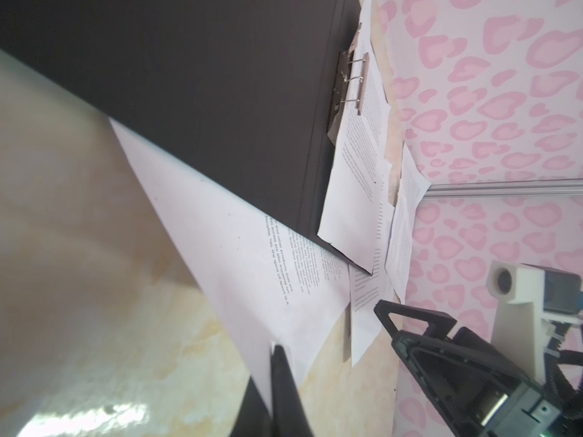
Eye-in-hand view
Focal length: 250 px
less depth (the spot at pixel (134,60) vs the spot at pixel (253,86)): The spot at pixel (134,60)
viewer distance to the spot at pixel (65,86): 7.6 cm
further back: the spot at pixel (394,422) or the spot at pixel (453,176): The spot at pixel (453,176)
